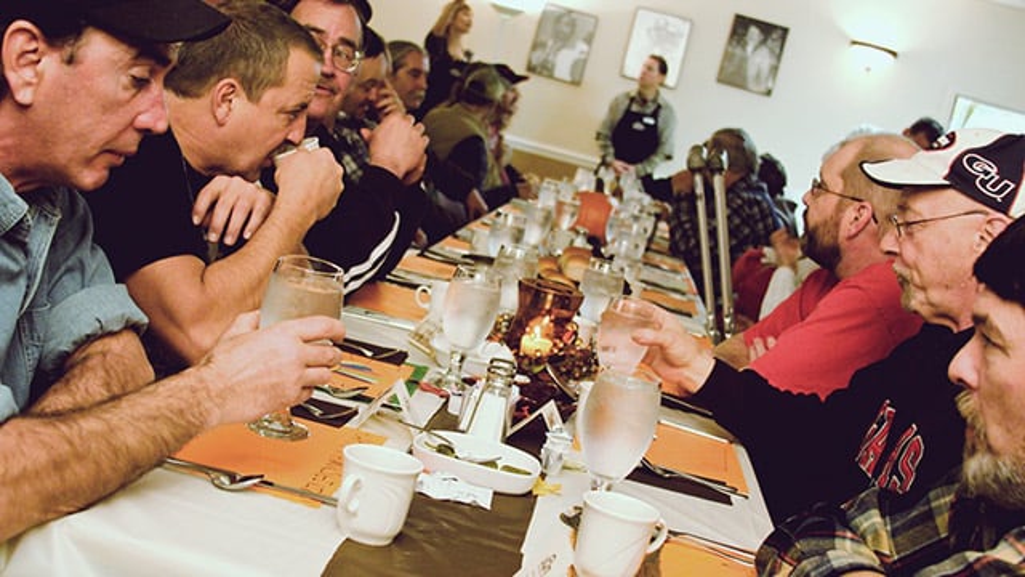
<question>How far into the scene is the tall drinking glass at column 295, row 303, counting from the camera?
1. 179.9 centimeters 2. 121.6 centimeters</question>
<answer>1</answer>
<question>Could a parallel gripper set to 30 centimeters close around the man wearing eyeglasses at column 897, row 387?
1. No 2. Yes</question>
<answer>1</answer>
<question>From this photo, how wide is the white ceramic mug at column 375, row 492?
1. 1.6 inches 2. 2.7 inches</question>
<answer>2</answer>
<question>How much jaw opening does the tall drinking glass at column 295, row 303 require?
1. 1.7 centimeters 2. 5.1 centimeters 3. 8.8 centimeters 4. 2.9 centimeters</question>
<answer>3</answer>
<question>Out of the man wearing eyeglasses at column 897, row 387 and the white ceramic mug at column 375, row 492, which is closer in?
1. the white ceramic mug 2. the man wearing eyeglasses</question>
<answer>1</answer>
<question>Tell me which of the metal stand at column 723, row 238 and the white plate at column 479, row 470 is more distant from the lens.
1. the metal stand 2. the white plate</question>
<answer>1</answer>
